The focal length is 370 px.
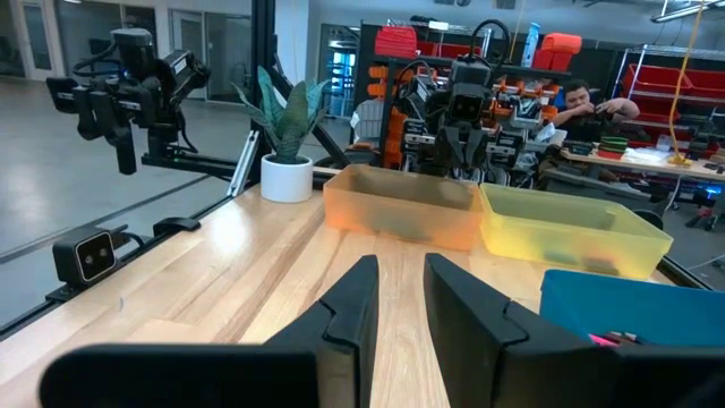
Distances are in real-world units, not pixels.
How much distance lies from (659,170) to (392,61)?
1739mm

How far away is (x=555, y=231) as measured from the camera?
53.6cm

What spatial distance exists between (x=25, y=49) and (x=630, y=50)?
21.795 feet

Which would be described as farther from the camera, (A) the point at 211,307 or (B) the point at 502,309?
(A) the point at 211,307

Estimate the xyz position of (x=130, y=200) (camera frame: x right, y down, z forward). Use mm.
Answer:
(-1672, -43, 2605)

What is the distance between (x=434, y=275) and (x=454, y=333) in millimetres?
16

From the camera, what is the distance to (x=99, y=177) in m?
2.937

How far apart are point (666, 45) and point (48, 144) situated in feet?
20.655

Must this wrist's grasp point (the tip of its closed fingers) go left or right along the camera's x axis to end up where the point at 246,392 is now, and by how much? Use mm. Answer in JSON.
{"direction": "left", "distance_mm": 22}

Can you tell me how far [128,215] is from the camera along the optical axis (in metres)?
2.435

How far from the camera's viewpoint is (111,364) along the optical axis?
0.035m

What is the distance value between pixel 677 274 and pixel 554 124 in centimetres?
215.4

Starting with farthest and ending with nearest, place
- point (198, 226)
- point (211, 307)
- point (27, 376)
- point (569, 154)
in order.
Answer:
1. point (569, 154)
2. point (198, 226)
3. point (211, 307)
4. point (27, 376)

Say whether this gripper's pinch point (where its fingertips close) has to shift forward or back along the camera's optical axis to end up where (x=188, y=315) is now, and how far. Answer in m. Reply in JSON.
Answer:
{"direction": "forward", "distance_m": 0.248}

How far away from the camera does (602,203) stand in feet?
2.248

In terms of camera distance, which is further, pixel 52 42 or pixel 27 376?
pixel 52 42

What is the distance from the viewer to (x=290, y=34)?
13.477 feet

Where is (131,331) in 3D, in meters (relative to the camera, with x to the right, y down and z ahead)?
(-0.210, 0.114, 0.328)

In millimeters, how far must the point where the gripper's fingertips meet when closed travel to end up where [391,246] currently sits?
446

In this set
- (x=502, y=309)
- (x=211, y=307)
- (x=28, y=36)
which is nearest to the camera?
(x=502, y=309)

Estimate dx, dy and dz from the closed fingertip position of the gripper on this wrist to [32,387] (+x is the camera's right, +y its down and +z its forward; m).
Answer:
(-0.253, 0.114, 0.156)

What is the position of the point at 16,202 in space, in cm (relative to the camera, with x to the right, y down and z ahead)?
(-224.0, -2.4, 233.4)

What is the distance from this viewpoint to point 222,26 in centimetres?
475.8

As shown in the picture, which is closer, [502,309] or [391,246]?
[502,309]

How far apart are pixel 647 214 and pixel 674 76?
379.3 cm

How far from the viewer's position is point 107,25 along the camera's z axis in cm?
453.0

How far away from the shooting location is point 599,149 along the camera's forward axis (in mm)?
2335
